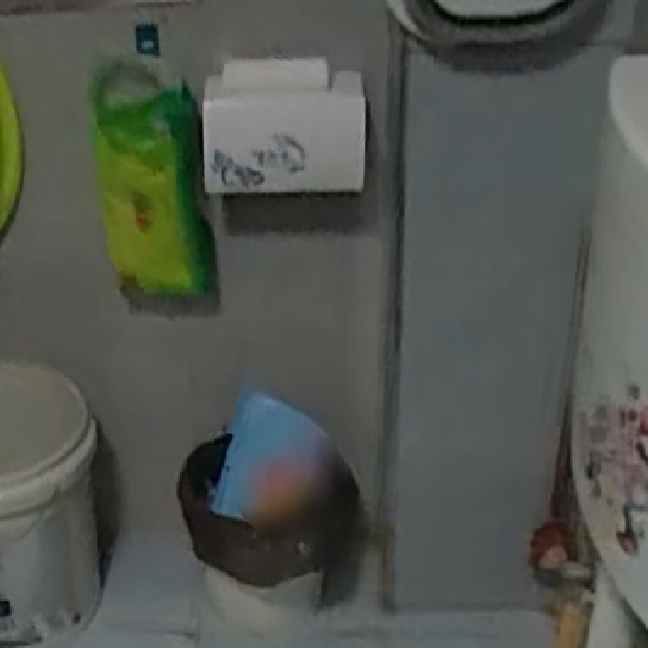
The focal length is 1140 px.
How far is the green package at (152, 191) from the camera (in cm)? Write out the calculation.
Edge pixels: (134, 59), (164, 295)
True size ≈ 33.4 cm
Size in pixels = √((164 − 134)² + (295 − 59)²) = 238 px
Distance = focal length × true size ÷ size in pixels = 1140 × 33.4 ÷ 238 = 160.0 cm
